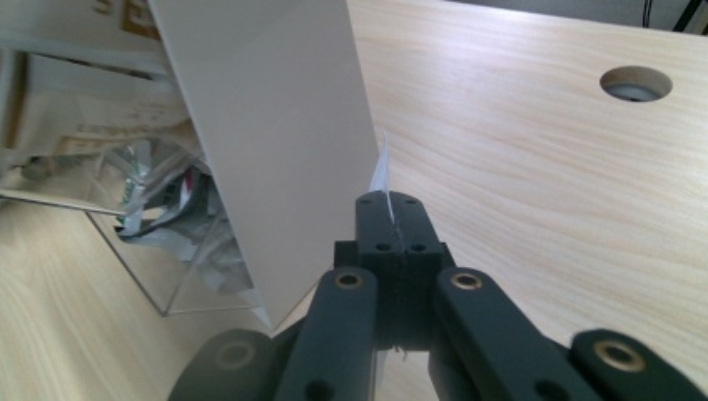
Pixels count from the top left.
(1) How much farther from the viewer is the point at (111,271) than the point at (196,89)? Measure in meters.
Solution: 0.173
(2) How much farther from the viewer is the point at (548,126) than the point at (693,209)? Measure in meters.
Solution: 0.069
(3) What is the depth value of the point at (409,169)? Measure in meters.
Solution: 0.300
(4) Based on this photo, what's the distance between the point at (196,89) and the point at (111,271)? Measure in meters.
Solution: 0.248
